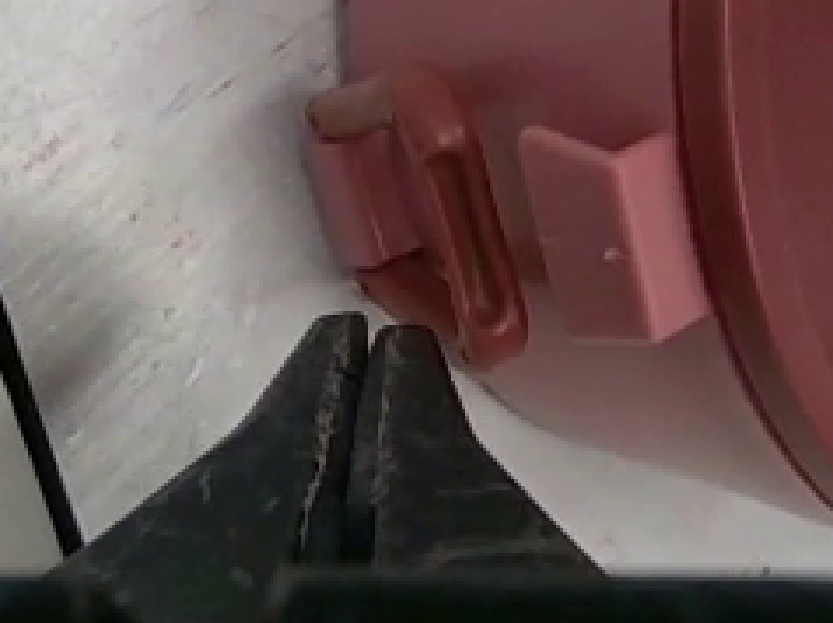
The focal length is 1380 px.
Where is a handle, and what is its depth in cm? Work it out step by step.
Position in the image: (400, 176)
Edges: (375, 80), (445, 336)
Size in pixels = √((445 - 375)² + (336 - 80)²) = 265 px
Actual size ≈ 3.5 cm
Distance from the camera = focal length × actual size / size in pixels = 1380 × 3.5 / 265 = 18.2 cm
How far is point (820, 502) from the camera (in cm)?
15.9
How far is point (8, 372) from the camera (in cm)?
14.8
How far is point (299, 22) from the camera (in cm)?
18.7
